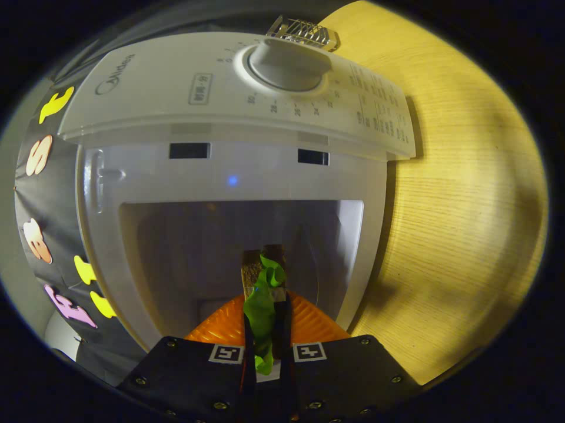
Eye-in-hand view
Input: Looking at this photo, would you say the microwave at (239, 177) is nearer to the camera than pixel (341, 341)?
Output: nope
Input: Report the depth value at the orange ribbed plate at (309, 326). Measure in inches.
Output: 3.3 inches
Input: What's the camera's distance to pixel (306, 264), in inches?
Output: 7.9 inches
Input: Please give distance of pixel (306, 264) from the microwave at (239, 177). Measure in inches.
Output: 5.5 inches
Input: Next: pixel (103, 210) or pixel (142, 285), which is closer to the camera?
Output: pixel (103, 210)
